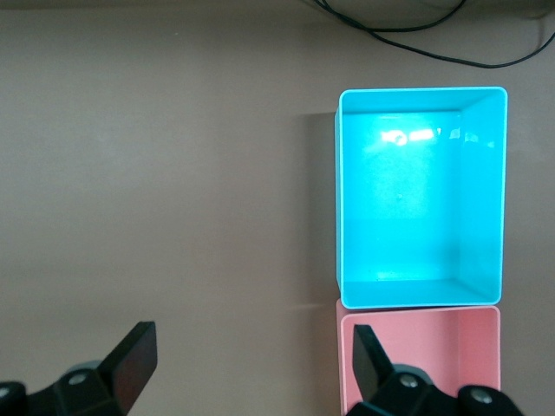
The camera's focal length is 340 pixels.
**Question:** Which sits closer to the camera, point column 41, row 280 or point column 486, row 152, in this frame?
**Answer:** Point column 486, row 152 is nearer the lens.

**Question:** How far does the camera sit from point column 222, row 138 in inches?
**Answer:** 22.9 inches from the camera.

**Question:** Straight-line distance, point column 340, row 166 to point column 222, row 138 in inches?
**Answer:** Around 8.6 inches, point to point.

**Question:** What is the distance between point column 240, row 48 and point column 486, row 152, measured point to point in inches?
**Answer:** 17.0 inches or so.

